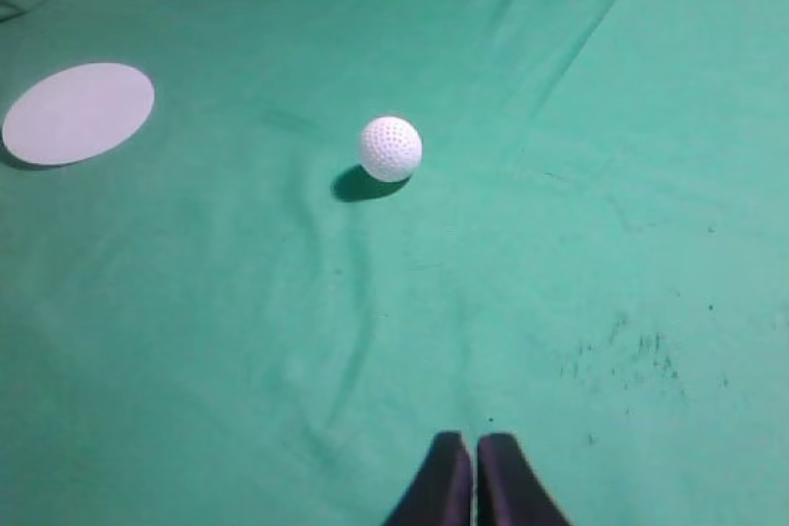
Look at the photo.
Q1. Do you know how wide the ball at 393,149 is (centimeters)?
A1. 3.8 centimeters

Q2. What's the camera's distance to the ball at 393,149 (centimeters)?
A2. 43.7 centimeters

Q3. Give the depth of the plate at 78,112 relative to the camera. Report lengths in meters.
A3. 0.580 meters

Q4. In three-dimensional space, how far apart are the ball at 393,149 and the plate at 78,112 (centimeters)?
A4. 30.7 centimeters

